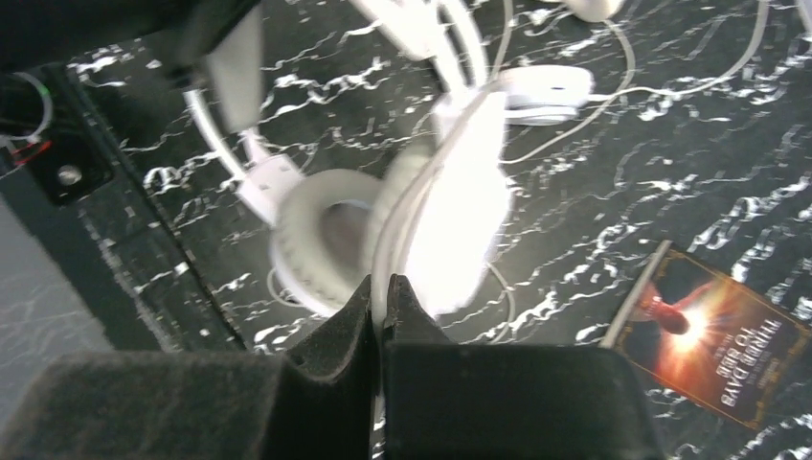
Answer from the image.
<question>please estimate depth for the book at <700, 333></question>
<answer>About 47.0 centimetres.</answer>
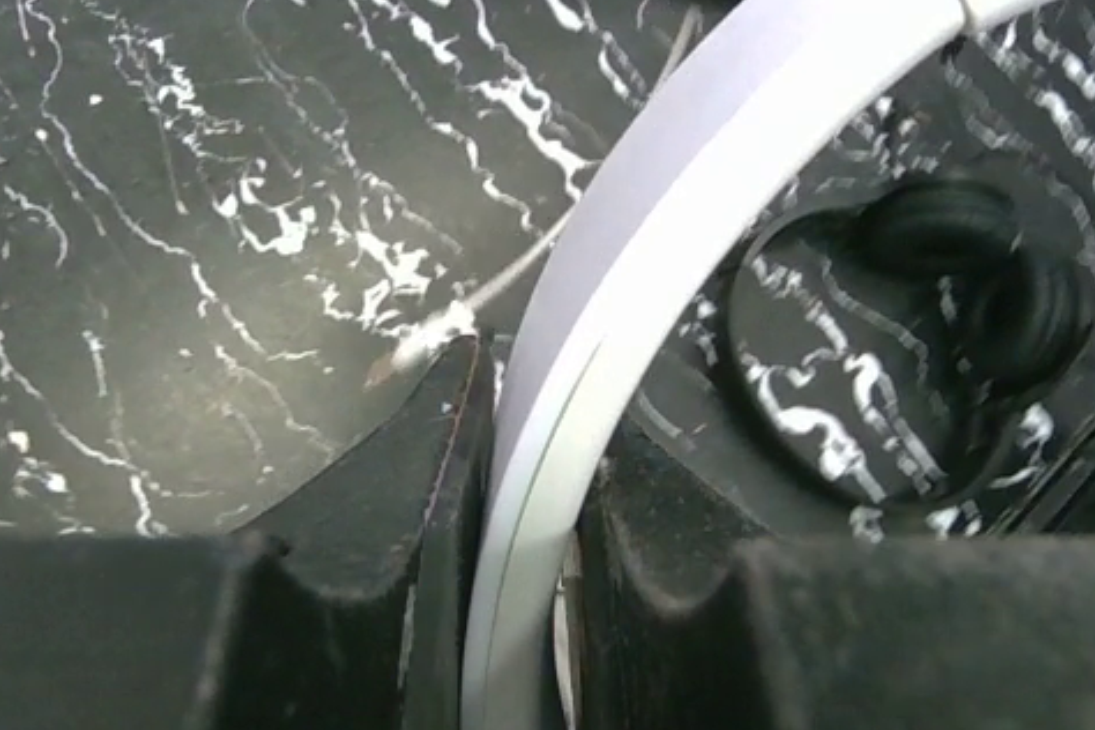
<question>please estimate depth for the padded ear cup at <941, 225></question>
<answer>About 47.8 centimetres.</answer>
